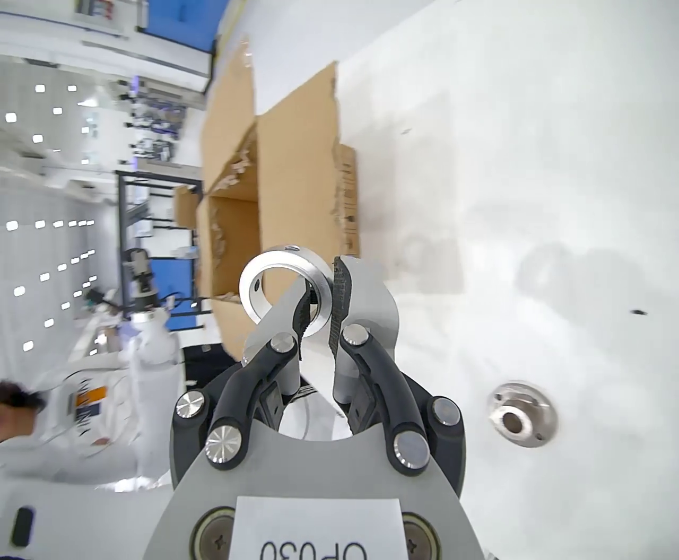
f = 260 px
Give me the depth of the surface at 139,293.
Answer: 58 centimeters
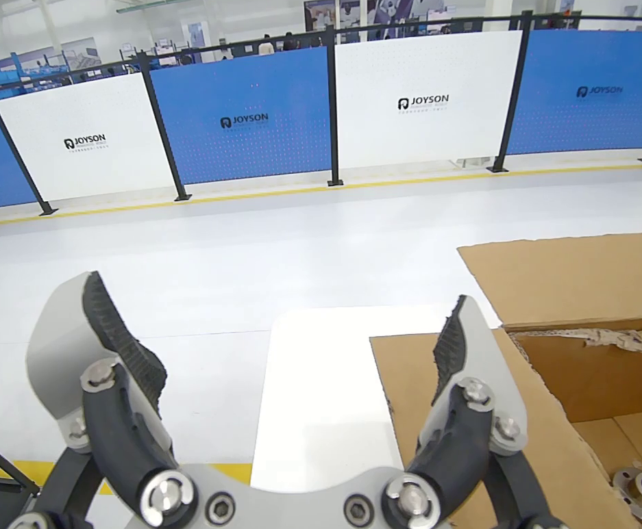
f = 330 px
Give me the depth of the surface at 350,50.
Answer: 249 centimeters
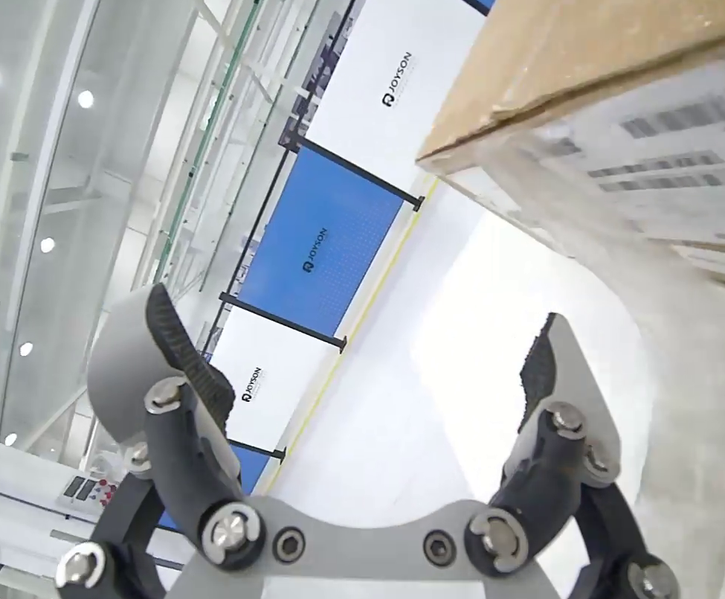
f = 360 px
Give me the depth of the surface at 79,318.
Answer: 649 centimeters
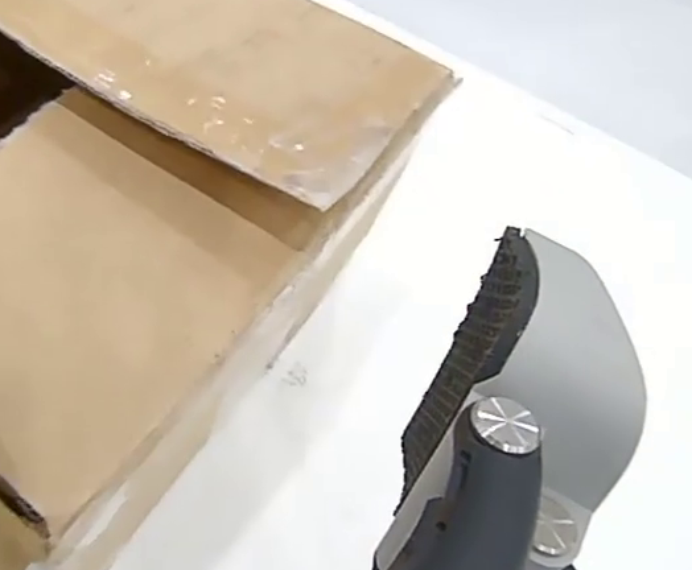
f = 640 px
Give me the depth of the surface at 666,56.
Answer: 178 centimeters
